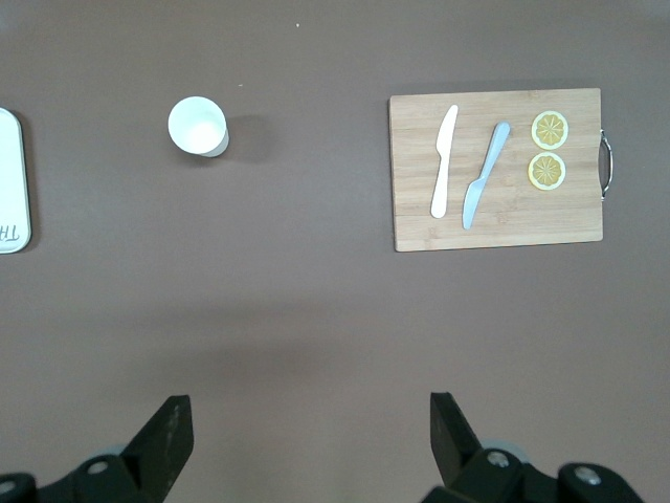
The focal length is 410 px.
The board: how wide in inches? Leave out the unit.
12.9
What is the depth value of the board in inches? Leave out the unit.
24.6
